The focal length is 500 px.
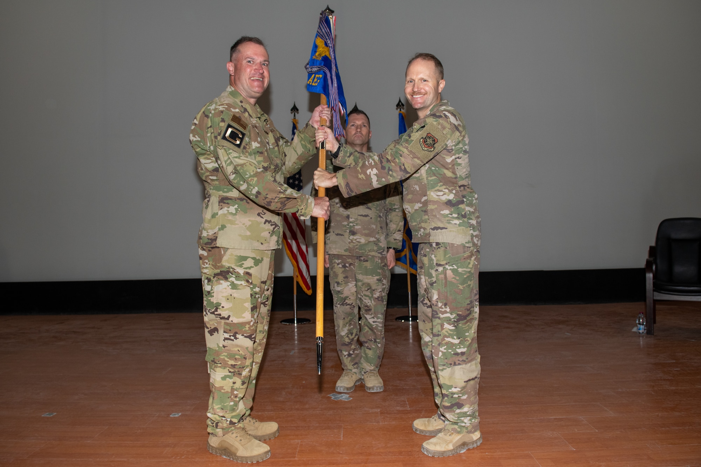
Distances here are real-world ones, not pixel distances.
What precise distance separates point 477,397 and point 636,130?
5.33 m

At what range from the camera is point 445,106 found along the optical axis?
2.29 meters

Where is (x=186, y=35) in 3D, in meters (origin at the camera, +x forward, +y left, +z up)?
(6.07, 2.00, 2.42)

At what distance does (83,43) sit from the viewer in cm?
605

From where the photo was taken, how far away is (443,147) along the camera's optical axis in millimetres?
2193

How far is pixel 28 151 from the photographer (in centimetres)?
608

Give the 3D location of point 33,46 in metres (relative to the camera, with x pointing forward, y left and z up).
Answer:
(6.08, 3.90, 2.30)

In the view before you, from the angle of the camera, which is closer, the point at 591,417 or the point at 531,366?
the point at 591,417

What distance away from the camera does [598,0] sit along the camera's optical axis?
20.3 ft

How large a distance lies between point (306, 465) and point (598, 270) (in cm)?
523

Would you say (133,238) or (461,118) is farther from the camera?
(133,238)

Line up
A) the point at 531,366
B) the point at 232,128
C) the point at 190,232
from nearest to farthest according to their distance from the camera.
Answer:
the point at 232,128 → the point at 531,366 → the point at 190,232

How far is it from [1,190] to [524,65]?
6.63 metres

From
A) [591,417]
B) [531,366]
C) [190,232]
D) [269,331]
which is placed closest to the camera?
[591,417]

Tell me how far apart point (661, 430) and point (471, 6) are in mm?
5329

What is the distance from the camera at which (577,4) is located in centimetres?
619

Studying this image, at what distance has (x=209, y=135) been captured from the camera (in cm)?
219

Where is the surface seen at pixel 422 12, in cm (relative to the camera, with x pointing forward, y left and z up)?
(611, -89, 273)

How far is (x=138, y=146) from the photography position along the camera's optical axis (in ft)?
19.9

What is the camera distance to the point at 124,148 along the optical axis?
6066 millimetres

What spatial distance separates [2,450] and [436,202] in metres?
2.30

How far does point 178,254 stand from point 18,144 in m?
2.37

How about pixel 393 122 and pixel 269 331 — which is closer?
pixel 269 331
